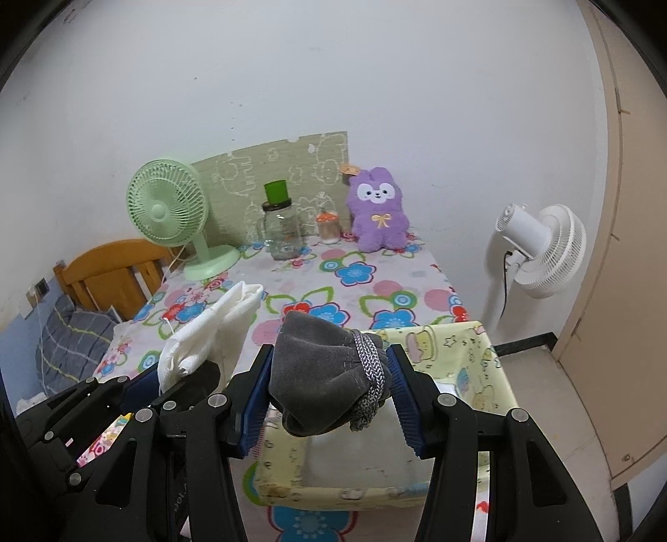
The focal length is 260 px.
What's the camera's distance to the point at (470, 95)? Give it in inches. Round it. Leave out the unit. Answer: 19
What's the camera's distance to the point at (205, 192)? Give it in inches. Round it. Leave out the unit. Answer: 19
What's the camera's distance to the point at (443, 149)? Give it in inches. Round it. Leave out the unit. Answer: 23
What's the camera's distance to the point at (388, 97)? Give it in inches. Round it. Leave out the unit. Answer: 20
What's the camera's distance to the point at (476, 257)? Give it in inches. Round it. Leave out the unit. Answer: 30
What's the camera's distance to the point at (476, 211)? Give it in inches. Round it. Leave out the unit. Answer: 26
